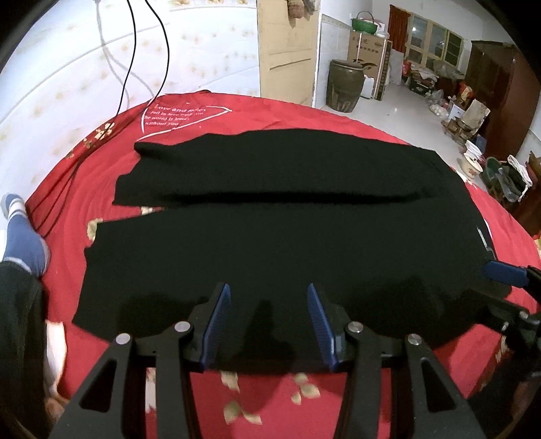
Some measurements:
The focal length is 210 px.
Query: Depth to the red bedspread located at 101,168, please.
Result: 11.1 inches
